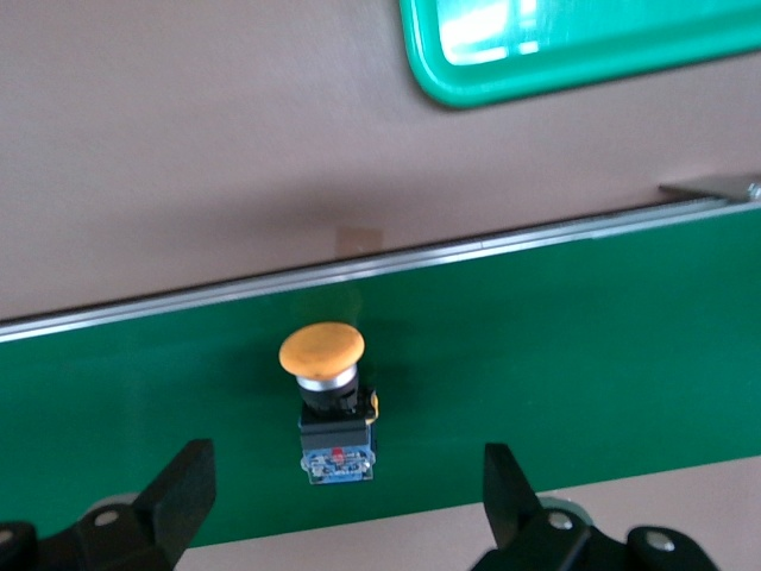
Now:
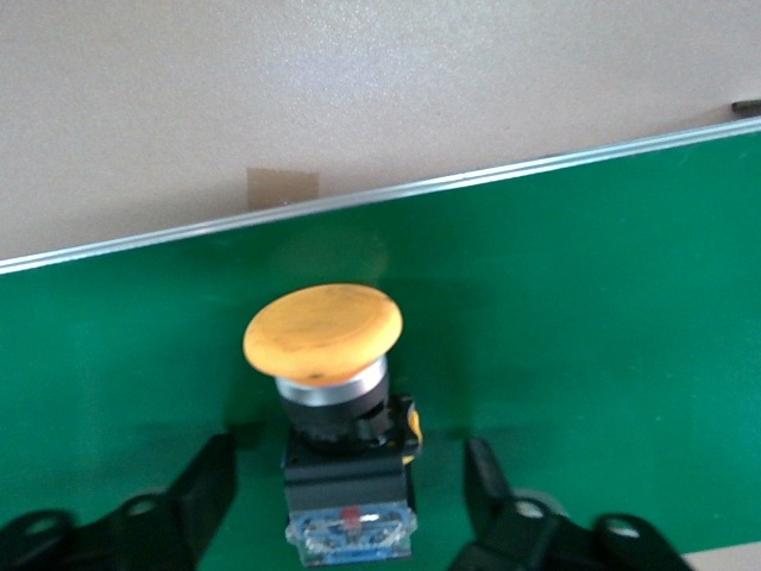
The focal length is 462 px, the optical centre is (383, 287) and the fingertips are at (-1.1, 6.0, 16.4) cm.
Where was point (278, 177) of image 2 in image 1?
[357, 232]
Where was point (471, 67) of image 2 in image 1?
[485, 165]
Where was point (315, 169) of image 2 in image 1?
[382, 226]
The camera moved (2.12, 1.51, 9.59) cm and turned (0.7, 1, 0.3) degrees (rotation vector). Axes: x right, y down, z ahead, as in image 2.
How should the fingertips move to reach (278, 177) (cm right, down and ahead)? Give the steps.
Same point in image 1: (357, 232)
Lens distortion: small
With the camera's turn undone = (357, 232) rotated by (-0.7, -1, -0.3) degrees = (349, 238)
Shift in x = 349 - 278 = 71 px
Pixels from centre = 349 - 383 = -34 px
Depth = (focal length * move right - pixels from centre * move ahead) / shift = (462 * 2.12 - (-34) * 9.59) / 71 = (979.44 - (-326.06)) / 71 = 1305.5 / 71 = 18.4 cm
Right of the camera = (x - centre x) * depth / focal length = (278 - 383) * 18.4 / 462 = -4.2 cm
Down from the camera = (y - centre y) * depth / focal length = (177 - 287) * 18.4 / 462 = -4.4 cm
Offset = (right, down, depth) - fingertips = (-4.2, -4.4, 18.4) - (-1.1, 6.0, 16.4) = (-3.1, -10.4, 2.0) cm
Would the fingertips close on that exact spot? no
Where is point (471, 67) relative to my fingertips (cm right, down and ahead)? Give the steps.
Same point in image 1: (485, 165)
Lens distortion: small
With the camera's turn undone = (485, 165) rotated by (-0.7, -1, -0.3) degrees = (476, 171)
Shift in y = 171 - 67 = 104 px
Pixels from centre = 171 - 287 = -116 px
Depth = (focal length * move down - pixels from centre * move ahead) / shift = (462 * 1.51 - (-116) * 9.59) / 104 = (697.62 - (-1112.44)) / 104 = 1810.06 / 104 = 17.4 cm
Right of the camera = (x - centre x) * depth / focal length = (471 - 383) * 17.4 / 462 = 3.3 cm
Down from the camera = (y - centre y) * depth / focal length = (67 - 287) * 17.4 / 462 = -8.3 cm
Offset = (right, down, depth) - fingertips = (3.3, -8.3, 17.4) - (-1.1, 6.0, 16.4) = (4.4, -14.3, 1.0) cm
Would the fingertips close on that exact spot? no
